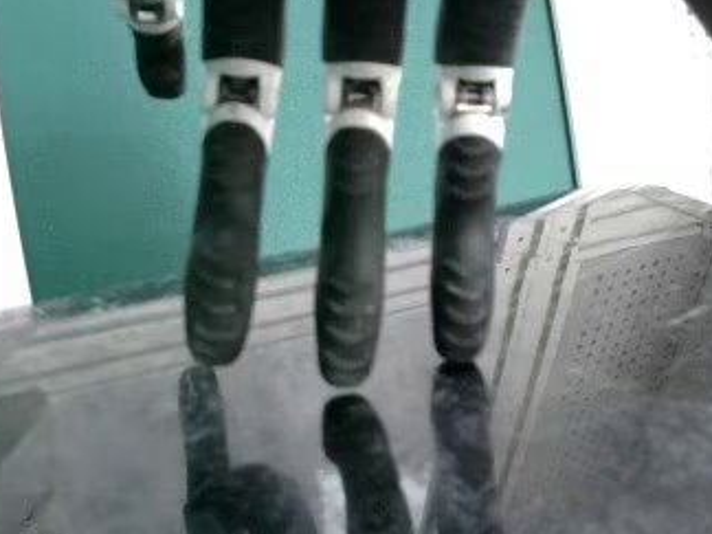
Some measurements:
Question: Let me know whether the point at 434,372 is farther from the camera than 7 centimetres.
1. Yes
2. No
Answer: 1. Yes

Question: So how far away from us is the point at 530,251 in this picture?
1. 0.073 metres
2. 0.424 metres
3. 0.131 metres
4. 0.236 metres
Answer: 4. 0.236 metres

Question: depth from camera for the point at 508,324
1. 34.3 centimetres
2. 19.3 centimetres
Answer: 2. 19.3 centimetres

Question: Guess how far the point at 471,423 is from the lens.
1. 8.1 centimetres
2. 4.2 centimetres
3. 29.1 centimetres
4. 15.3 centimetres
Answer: 4. 15.3 centimetres

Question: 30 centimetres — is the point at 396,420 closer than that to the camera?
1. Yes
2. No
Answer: 1. Yes

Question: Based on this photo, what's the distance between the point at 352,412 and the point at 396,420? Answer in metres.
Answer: 0.009 metres

